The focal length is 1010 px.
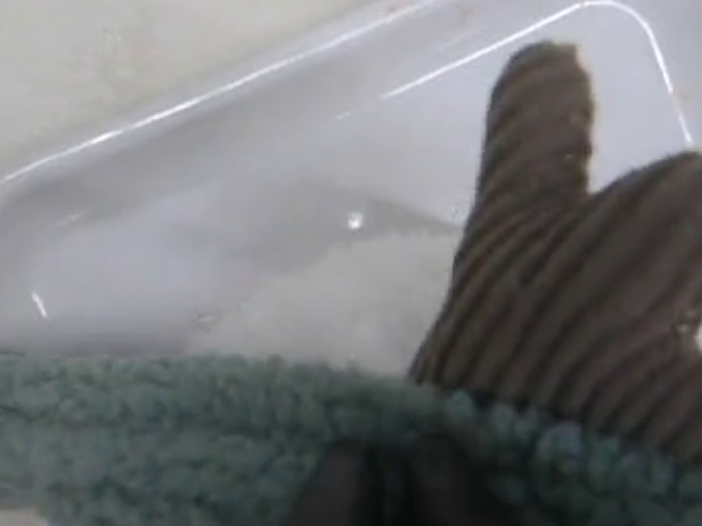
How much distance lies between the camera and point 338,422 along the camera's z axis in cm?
13.0

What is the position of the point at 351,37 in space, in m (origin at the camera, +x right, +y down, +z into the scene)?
(0.000, -0.053, 0.237)

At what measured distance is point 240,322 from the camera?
24.1 cm

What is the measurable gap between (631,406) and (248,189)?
0.145 meters

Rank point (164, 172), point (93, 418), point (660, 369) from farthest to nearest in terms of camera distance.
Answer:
point (164, 172) → point (93, 418) → point (660, 369)

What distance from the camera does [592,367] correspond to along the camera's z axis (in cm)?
11.2

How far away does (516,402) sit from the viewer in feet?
0.383

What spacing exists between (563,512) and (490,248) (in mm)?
33

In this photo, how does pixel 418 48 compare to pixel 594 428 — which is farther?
pixel 418 48

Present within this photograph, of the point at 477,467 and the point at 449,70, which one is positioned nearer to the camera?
the point at 477,467

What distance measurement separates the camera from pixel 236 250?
0.789 feet

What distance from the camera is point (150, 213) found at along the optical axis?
238mm

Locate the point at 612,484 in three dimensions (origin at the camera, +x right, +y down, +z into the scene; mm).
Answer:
(28, 24, 108)

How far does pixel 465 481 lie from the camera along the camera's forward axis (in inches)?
4.00

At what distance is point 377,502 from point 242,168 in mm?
147

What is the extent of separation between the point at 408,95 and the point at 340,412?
12.5 centimetres

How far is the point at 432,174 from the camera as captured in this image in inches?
9.52
